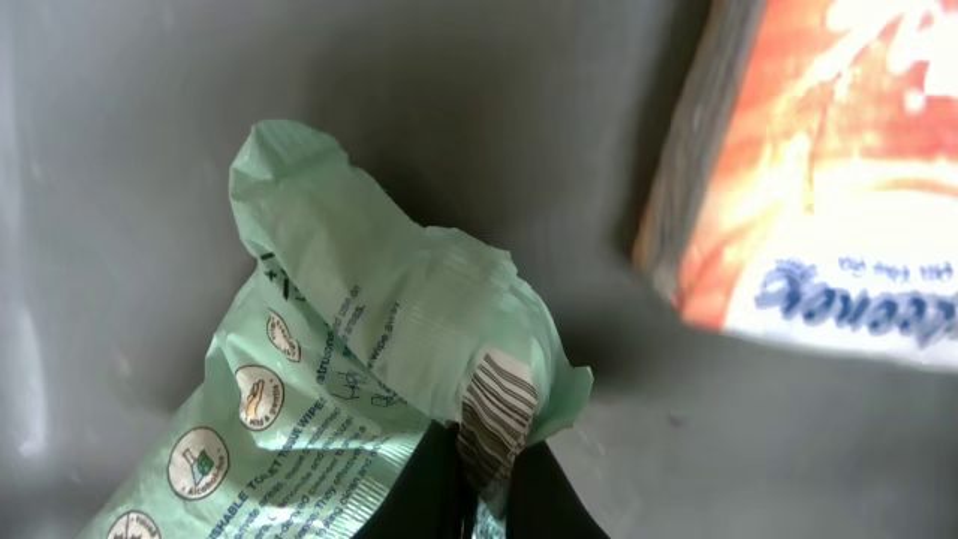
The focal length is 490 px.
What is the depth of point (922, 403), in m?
0.09
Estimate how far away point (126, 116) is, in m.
0.11
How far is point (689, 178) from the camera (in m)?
0.07
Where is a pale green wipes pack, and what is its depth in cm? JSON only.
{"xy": [274, 451], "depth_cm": 10.1}
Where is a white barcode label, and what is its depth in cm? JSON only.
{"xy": [500, 399], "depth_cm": 8.1}
